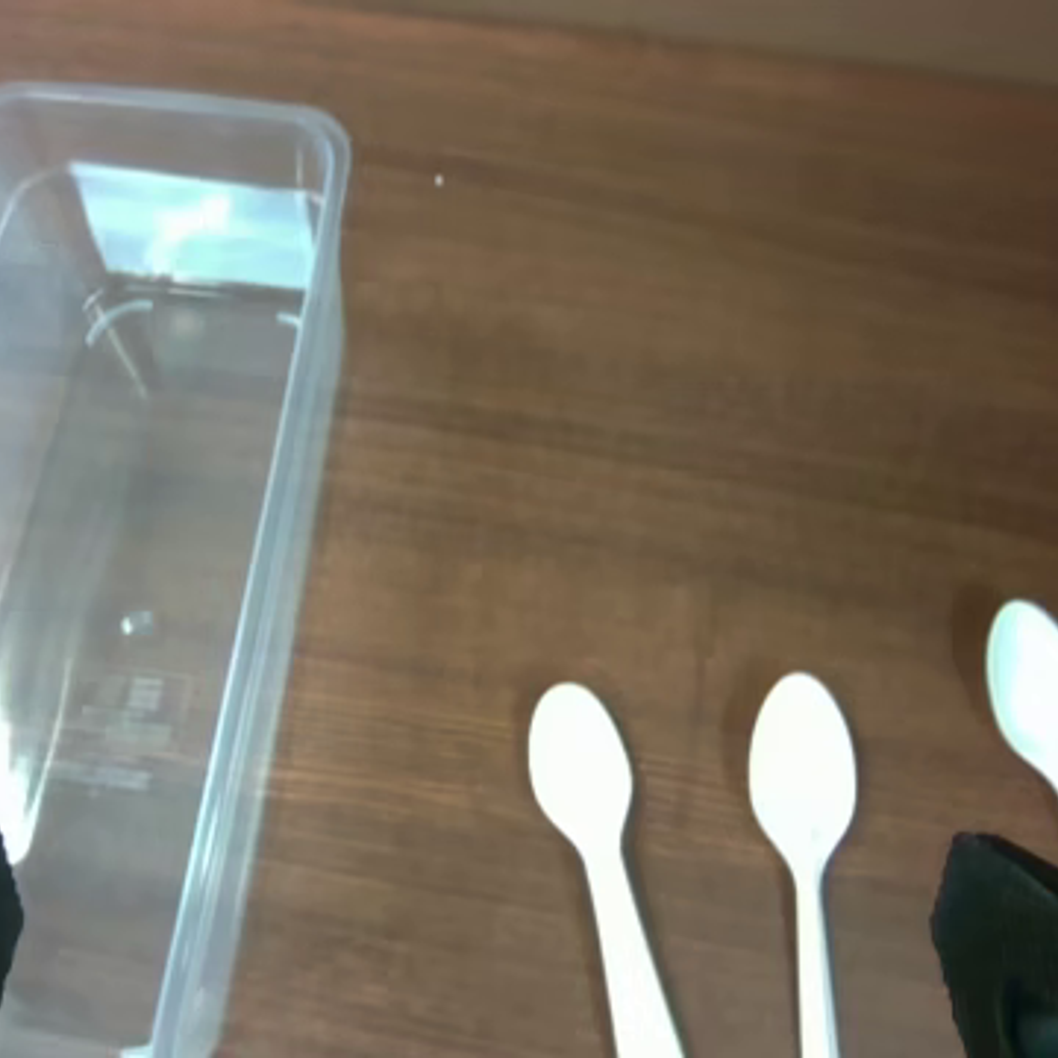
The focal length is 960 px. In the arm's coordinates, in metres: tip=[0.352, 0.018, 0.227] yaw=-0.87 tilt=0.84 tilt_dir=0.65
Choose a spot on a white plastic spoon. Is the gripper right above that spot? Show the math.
White plastic spoon: pixel (1041, 692)
Spot straight below the gripper: (431, 917)
Offset right in the image ≈ 0.216 m
Offset up in the image ≈ 0.077 m
Image right, in the arm's axes = (cos(yaw), sin(yaw)) = (cos(-0.87), sin(-0.87)) = (0.645, -0.764)
Image up, in the arm's axes = (-sin(yaw), cos(yaw)) = (0.764, 0.645)
Move = offset right * image right + offset up * image up = 0.216 * (0.645, -0.764) + 0.077 * (0.764, 0.645) = (0.198, -0.115) m
New position = tip + move = (0.352, 0.018) + (0.198, -0.115) = (0.550, -0.097) m
Distance to move = sqrt(0.198^2 + (-0.115)^2) = 0.229 m
Lined up (within 0.02 m)? 0.229 >= 0.02, so no
